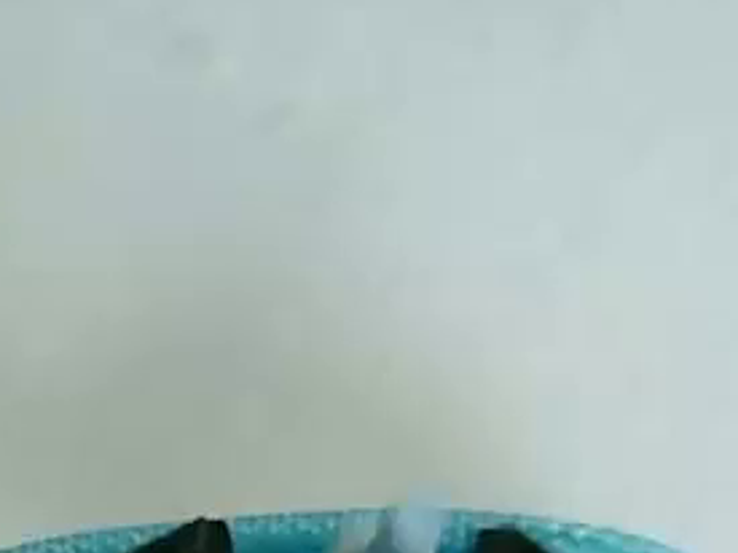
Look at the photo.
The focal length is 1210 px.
depth reading for pixel (599, 398) = 0.366 metres.
pixel (433, 430) distance to camera = 0.369 metres.
foreground pick, pixel (527, 4) vs pixel (428, 422) = Pixel (428, 422).
depth of pixel (114, 275) = 0.422 metres.
true distance pixel (186, 455) to pixel (527, 4) = 0.206 metres.
pixel (186, 455) z-depth = 0.378 metres.
pixel (395, 259) distance from lens = 0.405 metres.
